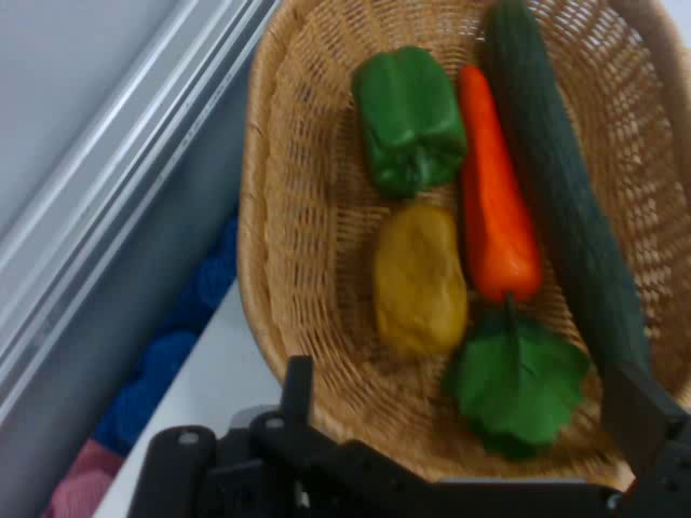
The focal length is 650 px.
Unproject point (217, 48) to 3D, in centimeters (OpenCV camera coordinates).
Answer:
(-11.4, -18.7, 58.4)

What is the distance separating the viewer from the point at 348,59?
1.552ft

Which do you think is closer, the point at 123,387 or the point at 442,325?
the point at 442,325

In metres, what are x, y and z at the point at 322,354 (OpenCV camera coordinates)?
(-0.014, 0.057, 0.388)

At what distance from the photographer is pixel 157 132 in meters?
0.554

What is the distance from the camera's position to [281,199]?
16.38 inches

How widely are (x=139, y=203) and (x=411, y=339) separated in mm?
300

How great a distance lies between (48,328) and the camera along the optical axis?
1.632 feet

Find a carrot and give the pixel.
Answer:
(496, 205)

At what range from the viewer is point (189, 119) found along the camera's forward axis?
0.598 meters

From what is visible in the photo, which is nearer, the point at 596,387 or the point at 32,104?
the point at 596,387

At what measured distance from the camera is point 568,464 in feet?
1.135

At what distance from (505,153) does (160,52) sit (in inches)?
11.94

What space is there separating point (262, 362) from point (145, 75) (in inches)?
10.66

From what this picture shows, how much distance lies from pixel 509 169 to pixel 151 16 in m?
0.332

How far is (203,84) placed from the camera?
0.590m

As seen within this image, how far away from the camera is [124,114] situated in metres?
0.523
